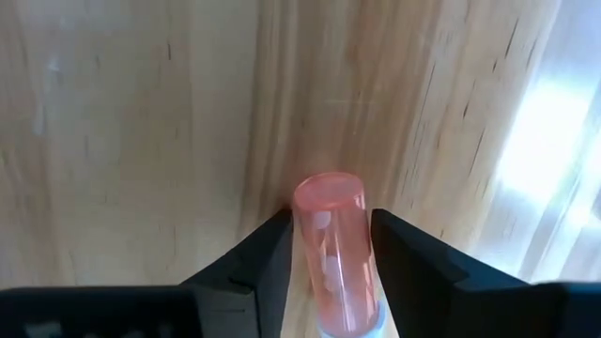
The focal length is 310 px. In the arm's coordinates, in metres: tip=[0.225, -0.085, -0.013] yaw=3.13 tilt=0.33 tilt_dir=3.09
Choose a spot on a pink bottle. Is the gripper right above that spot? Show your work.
Pink bottle: at (331, 216)
Spot straight below the gripper: (336, 221)
Offset right in the picture ≈ -0.007 m
Offset up in the picture ≈ 0.010 m
Picture right, in the arm's axes = (cos(yaw), sin(yaw)) = (cos(3.13), sin(3.13)) = (-1.000, 0.012)
Picture up, in the arm's axes = (-sin(yaw), cos(yaw)) = (-0.012, -1.000)
Move = offset right × picture right + offset up × picture up = -0.007 × (-1.000, 0.012) + 0.010 × (-0.012, -1.000) = (0.007, -0.010) m
Target = tip + move = (0.225, -0.085) + (0.007, -0.010) = (0.232, -0.095) m
Length of the move = √(0.007² + (-0.010)²) = 0.012 m
Lined up (within 0.02 m)? 0.012 < 0.02, so yes
